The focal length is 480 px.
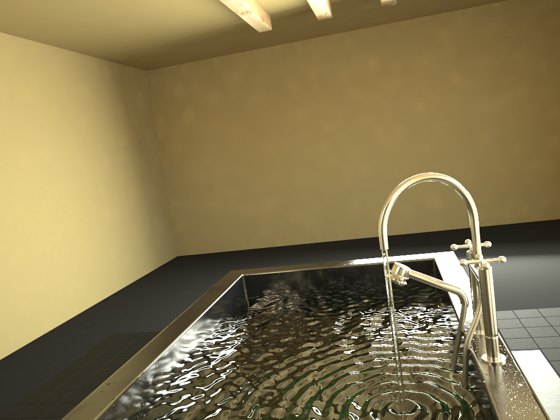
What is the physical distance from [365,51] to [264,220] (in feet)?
8.42

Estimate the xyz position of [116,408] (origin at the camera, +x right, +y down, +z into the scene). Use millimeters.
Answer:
(-414, 522, 1227)

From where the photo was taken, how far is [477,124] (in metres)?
5.95

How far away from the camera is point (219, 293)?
205cm

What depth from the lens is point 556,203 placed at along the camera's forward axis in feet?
19.3

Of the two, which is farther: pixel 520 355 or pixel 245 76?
pixel 245 76

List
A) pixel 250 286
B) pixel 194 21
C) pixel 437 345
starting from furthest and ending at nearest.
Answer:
pixel 194 21, pixel 250 286, pixel 437 345

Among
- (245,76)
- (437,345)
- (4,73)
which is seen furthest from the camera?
(245,76)

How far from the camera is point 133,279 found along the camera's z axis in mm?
5831

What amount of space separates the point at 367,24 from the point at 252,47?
1.48 m

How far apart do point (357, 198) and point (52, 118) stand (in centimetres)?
372

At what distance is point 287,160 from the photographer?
21.4ft

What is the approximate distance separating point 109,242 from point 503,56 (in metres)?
5.08

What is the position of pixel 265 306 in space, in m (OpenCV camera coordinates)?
(-0.06, 0.46, 2.16)

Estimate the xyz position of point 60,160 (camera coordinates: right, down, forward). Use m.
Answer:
(-2.16, -0.41, 4.78)

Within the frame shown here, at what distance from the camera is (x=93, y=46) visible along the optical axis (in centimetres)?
511

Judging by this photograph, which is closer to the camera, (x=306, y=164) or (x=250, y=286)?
(x=250, y=286)

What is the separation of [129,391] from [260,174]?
5.40 m

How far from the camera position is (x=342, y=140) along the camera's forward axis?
6.32 meters

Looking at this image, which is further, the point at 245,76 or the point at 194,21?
the point at 245,76

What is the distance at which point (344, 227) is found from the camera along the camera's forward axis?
647cm

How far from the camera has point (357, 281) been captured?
221cm

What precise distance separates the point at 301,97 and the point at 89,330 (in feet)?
12.5
